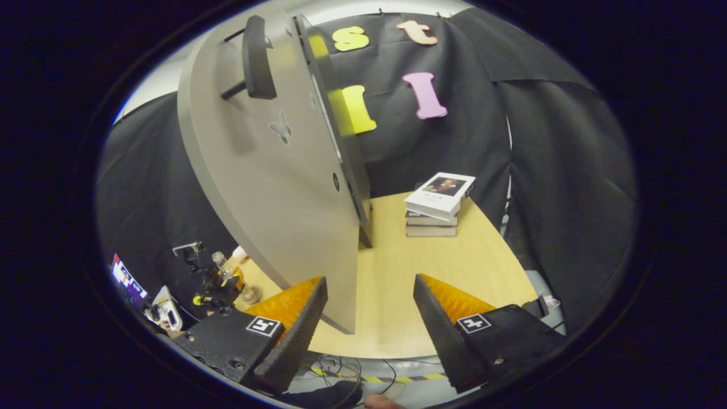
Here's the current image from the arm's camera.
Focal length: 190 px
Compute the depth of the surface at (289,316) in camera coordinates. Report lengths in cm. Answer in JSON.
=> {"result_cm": 8.6}
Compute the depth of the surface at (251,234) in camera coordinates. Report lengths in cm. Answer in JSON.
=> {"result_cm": 11.1}
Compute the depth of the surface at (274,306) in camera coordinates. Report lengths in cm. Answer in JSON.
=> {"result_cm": 9.5}
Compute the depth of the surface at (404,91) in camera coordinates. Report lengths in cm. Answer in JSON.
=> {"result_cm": 66.2}
